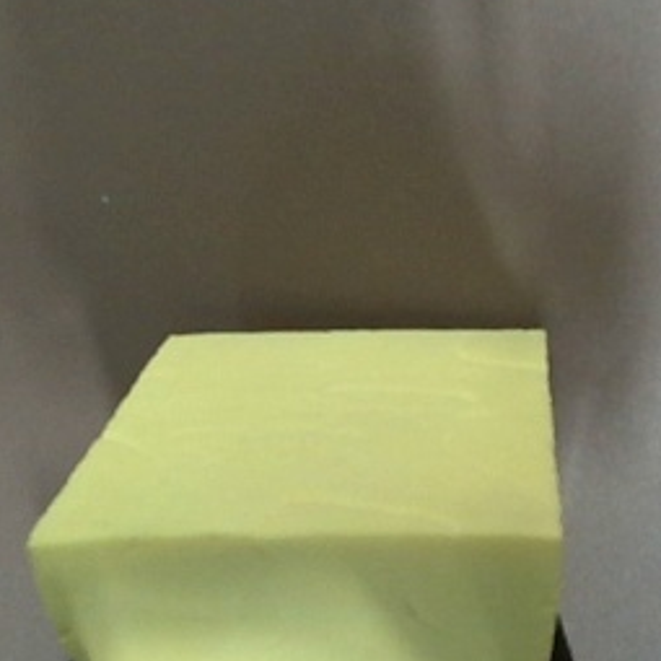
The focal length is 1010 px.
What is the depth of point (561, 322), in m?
0.166
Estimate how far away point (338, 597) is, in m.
0.120
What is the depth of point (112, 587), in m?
0.122
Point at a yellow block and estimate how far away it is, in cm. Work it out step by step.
Pixel: (299, 556)
Edge pixels: (53, 618), (553, 618)
Apparent span = 553 - 53 = 500 px
True span ≈ 6.2 cm
Depth = focal length · true span / apparent span = 1010 · 6.2 / 500 = 12.5 cm
